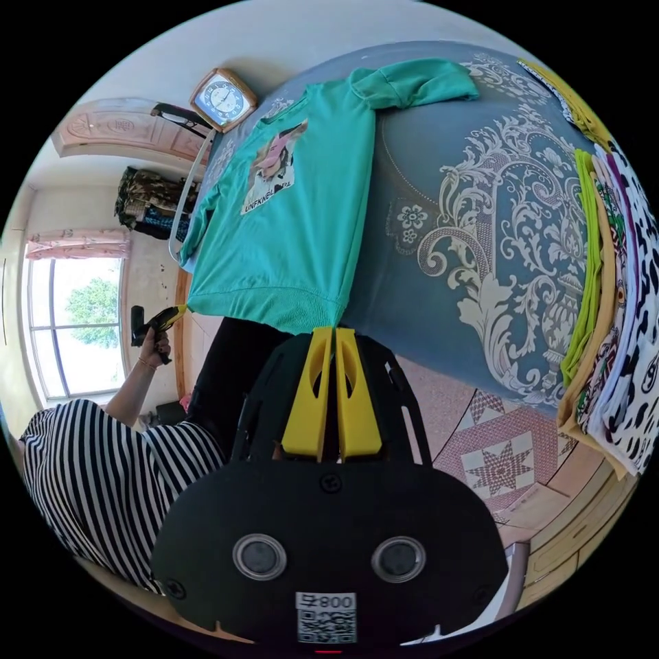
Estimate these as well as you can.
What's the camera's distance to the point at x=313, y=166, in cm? approximately 26 centimetres
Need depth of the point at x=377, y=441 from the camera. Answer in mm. approximately 61 millimetres
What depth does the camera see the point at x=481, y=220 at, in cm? approximately 15 centimetres
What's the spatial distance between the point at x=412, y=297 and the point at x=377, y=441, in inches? approximately 7 inches
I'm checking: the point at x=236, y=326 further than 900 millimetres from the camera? no
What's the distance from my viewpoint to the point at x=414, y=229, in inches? approximately 8 inches
